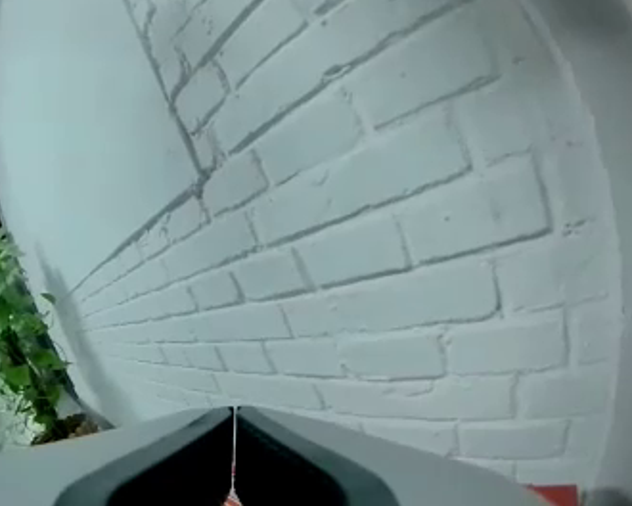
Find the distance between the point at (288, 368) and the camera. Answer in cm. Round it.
35 cm
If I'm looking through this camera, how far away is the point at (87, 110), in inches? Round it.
17 in
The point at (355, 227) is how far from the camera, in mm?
254 mm
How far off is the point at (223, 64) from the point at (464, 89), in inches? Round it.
9 in
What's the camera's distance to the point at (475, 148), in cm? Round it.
19 cm
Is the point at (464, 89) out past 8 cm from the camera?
yes
